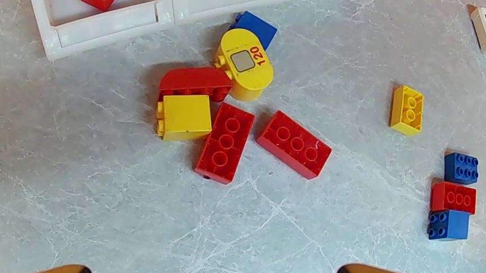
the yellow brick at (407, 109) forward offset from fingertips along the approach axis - 24.7 cm
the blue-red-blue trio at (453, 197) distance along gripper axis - 17.5 cm
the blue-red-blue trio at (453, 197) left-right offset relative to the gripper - Right 29.2 cm
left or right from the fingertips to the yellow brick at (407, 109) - Right
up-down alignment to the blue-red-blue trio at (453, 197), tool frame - Down 17.5 cm
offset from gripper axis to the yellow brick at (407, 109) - Right 23.8 cm and down 10.0 cm
